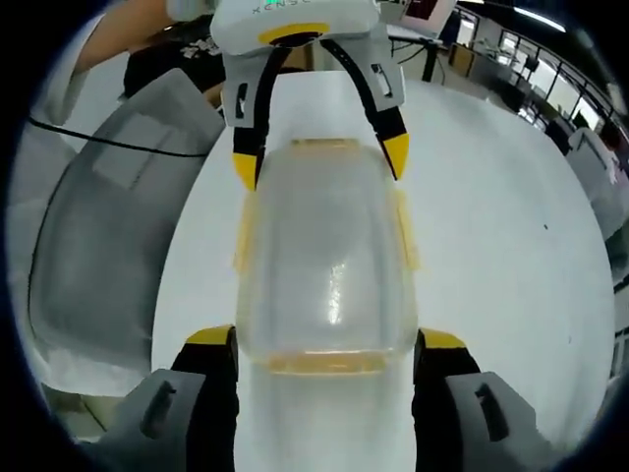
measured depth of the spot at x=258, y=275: 0.172 m.
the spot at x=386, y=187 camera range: 0.196 m.
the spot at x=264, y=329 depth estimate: 0.155 m.
